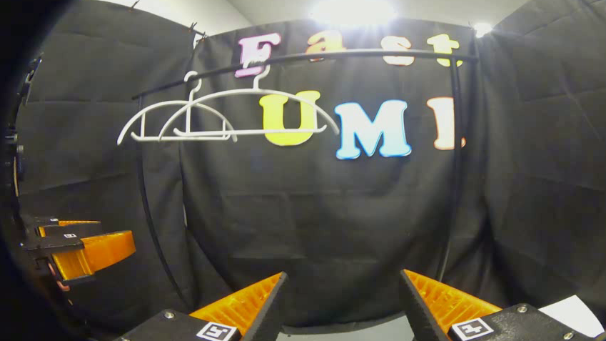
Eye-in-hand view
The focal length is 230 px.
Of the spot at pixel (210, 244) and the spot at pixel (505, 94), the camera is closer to the spot at pixel (505, 94).
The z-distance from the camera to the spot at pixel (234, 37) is 117.8 cm.
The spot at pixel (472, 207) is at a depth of 87.6 cm.
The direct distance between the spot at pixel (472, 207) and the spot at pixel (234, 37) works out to 175.3 cm.
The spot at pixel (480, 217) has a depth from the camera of 85.7 cm.
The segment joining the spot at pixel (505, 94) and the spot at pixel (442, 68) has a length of 36.9 cm.
